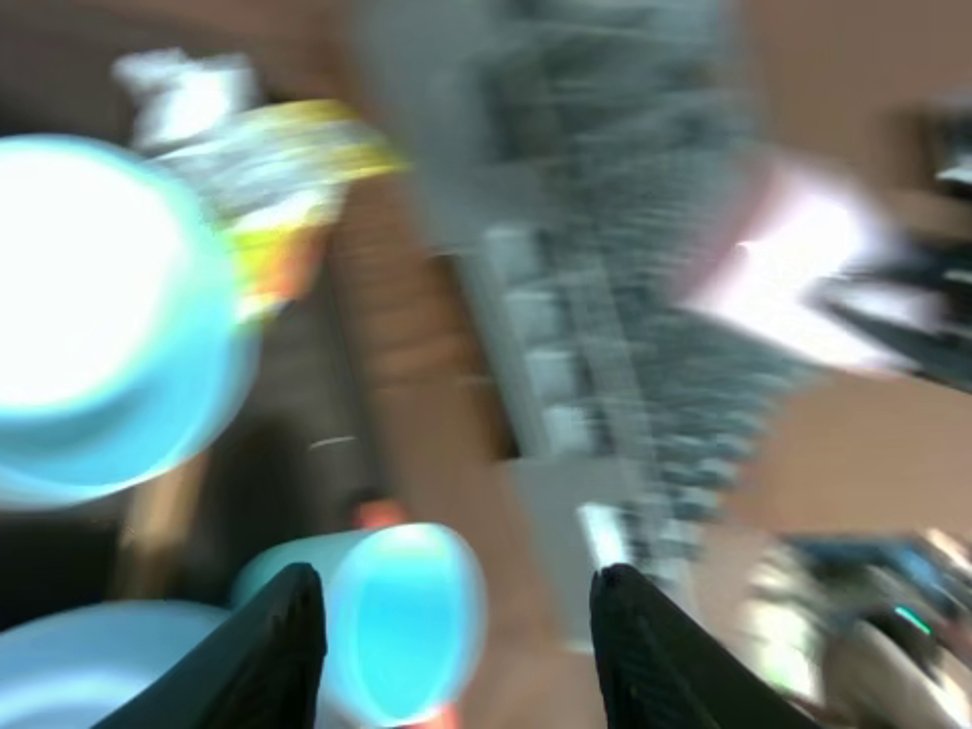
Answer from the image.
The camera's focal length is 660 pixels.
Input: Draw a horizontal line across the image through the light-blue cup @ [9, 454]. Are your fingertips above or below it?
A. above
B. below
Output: B
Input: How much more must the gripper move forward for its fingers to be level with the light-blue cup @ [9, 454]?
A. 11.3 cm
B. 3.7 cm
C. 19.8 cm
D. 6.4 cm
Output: A
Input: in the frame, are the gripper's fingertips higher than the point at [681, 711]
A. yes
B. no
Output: A
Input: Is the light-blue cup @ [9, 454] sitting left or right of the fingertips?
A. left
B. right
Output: A
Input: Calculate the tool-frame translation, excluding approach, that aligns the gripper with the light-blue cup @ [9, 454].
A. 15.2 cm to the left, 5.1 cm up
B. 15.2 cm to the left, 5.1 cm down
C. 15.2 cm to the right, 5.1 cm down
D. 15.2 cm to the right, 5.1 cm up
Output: B
